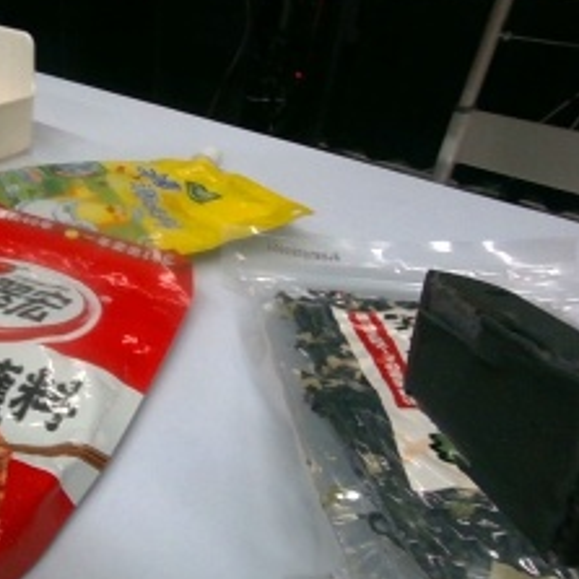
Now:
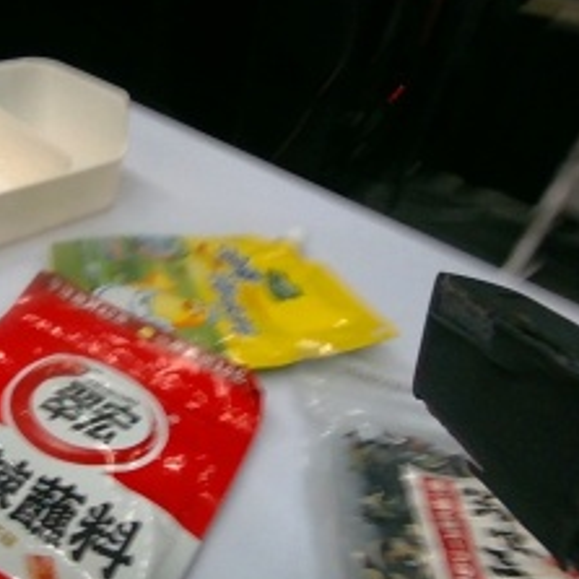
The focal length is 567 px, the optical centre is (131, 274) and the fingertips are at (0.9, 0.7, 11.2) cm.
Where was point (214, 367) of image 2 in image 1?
[141, 256]
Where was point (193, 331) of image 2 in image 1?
[117, 228]
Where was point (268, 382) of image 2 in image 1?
[197, 264]
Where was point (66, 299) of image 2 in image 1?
out of view
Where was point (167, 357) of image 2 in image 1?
[94, 252]
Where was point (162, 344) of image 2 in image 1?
[88, 242]
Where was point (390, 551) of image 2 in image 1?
[324, 365]
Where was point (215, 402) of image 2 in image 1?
[146, 283]
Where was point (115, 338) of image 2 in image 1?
[40, 241]
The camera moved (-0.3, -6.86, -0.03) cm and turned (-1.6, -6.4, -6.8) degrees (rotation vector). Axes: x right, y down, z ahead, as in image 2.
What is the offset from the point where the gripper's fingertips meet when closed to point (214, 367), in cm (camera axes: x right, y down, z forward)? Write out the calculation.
In image 1: (141, 256)
Lens distortion: small
With the camera's turn undone = (141, 256) rotated by (1.6, 6.4, 6.8) degrees = (208, 245)
Shift in y = 245 - 367 = -122 px
Pixels from centre = 245 - 274 = -29 px
Depth = (focal length * move down - pixels from centre * move ahead) / shift = (567 * (-6.86) - (-29) * (-0.03)) / (-122) = (-3889.62 - 0.87) / (-122) = -3890.49 / (-122) = 31.9 cm
Right of the camera = (x - centre x) * depth / focal length = (214 - 131) * 31.9 / 567 = 4.7 cm
Down from the camera = (y - centre y) * depth / focal length = (367 - 274) * 31.9 / 567 = 5.2 cm
Offset = (right, down, depth) - fingertips = (4.7, 5.2, 31.9) - (0.9, 0.7, 11.2) = (3.8, 4.5, 20.7) cm
Between the fingers? no
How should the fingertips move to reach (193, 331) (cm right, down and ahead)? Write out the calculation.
In image 1: (117, 228)
Lens distortion: small
With the camera's turn undone = (117, 228) rotated by (1.6, 6.4, 6.8) degrees = (187, 214)
Shift in y = 214 - 331 = -117 px
Pixels from centre = 214 - 274 = -60 px
Depth = (focal length * move down - pixels from centre * move ahead) / shift = (567 * (-6.86) - (-60) * (-0.03)) / (-117) = (-3889.62 - 1.8) / (-117) = -3891.42 / (-117) = 33.3 cm
Right of the camera = (x - centre x) * depth / focal length = (193 - 131) * 33.3 / 567 = 3.6 cm
Down from the camera = (y - centre y) * depth / focal length = (331 - 274) * 33.3 / 567 = 3.3 cm
Offset = (right, down, depth) - fingertips = (3.6, 3.3, 33.3) - (0.9, 0.7, 11.2) = (2.7, 2.6, 22.1) cm
Between the fingers? no
